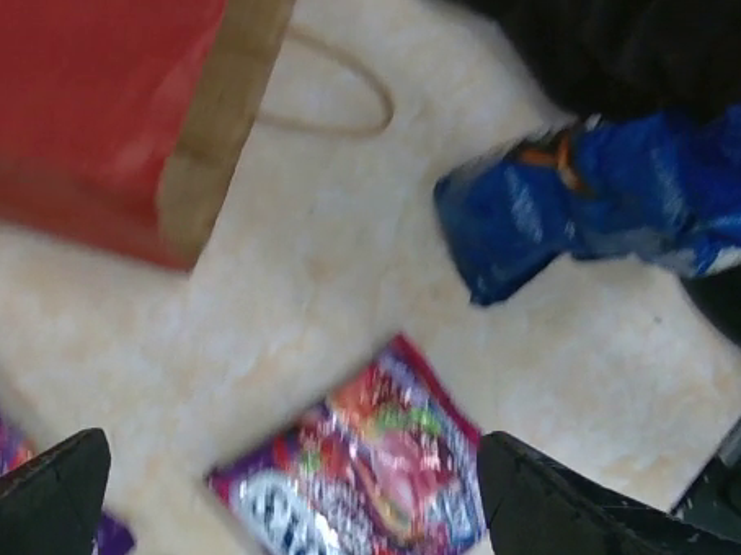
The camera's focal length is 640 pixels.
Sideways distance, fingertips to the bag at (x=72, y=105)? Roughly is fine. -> left: 10 centimetres
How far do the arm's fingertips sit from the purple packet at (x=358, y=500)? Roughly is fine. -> 23 centimetres
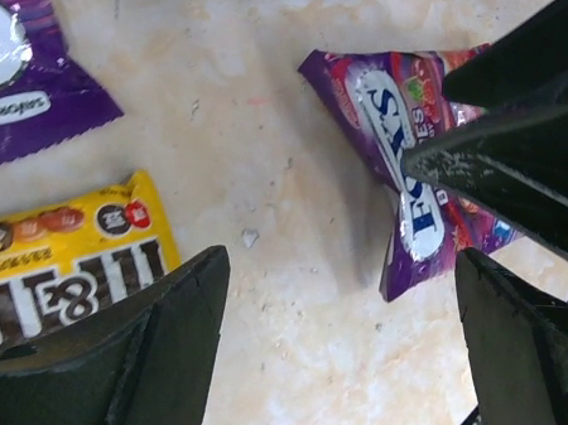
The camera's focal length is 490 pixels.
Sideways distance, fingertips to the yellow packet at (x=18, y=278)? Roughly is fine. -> left: 11 centimetres
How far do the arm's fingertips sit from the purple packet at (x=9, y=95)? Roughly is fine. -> 14 centimetres
